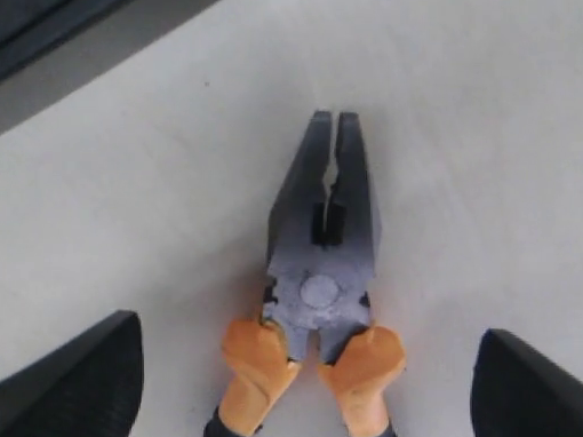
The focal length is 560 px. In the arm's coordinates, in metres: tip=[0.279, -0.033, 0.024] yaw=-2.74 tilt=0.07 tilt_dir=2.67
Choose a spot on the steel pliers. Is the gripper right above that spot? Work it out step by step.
Steel pliers: at (322, 256)
Going straight down, the gripper lands at: (300, 330)
Error right in the image: about 0.004 m
Error up in the image: about 0.020 m
Image right, in the arm's axes = (cos(yaw), sin(yaw)) = (cos(-2.74), sin(-2.74)) = (-0.920, -0.391)
Image up, in the arm's axes = (-sin(yaw), cos(yaw)) = (0.391, -0.920)
Move = error right * image right + error up * image up = 0.004 * (-0.920, -0.391) + 0.020 * (0.391, -0.920) = (0.004, -0.020) m
New position = tip + move = (0.279, -0.033) + (0.004, -0.020) = (0.283, -0.053) m
Length of the move = sqrt(0.004^2 + (-0.020)^2) = 0.02040 m
Lined up (within 0.02 m)? 0.02040 >= 0.02, so no
